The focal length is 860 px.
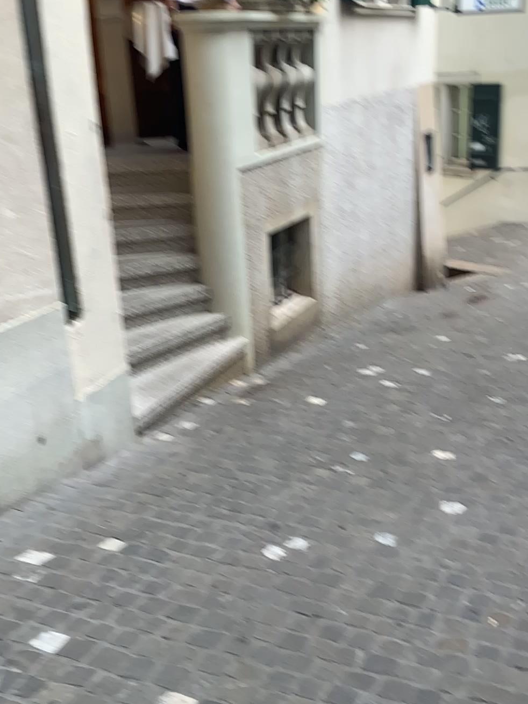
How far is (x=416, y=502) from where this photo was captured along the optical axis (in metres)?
3.74

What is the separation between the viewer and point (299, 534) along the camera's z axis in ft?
11.2

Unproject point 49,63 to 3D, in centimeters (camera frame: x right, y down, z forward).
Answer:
(-94, -127, 378)

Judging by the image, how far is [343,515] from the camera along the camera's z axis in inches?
142

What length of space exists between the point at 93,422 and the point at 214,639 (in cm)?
197

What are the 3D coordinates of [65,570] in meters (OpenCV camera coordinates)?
(-0.71, 0.78, 3.06)

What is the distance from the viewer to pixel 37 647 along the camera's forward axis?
8.50 ft

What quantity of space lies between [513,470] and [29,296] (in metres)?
2.41

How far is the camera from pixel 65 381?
4115 millimetres

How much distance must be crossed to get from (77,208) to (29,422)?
1.03 m

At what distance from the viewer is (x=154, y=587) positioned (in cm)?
297

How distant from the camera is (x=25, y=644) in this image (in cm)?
261

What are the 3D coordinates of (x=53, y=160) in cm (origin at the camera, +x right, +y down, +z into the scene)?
(-95, -87, 389)

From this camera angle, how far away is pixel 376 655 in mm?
2616

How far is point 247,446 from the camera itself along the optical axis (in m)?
4.38
